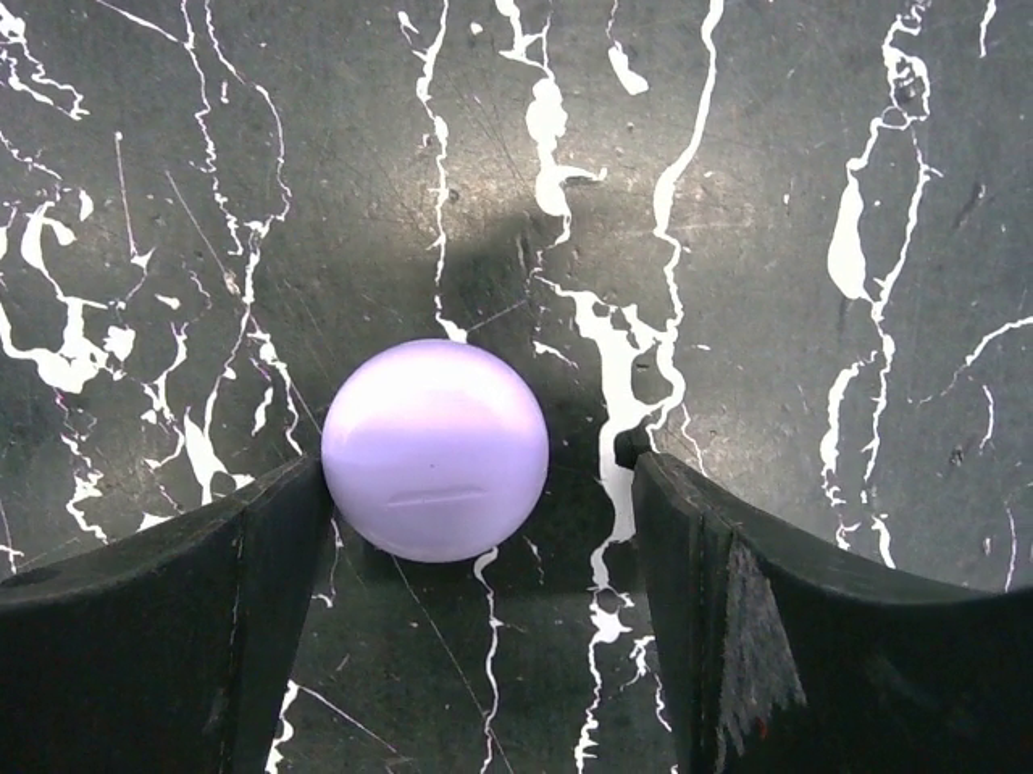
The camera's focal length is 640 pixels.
From this photo, how wide is the round pale lilac charging case (centimetres)? Digits only.
=> 4.8
Depth to the round pale lilac charging case, please. Answer in centimetres. Digits only.
=> 13.2
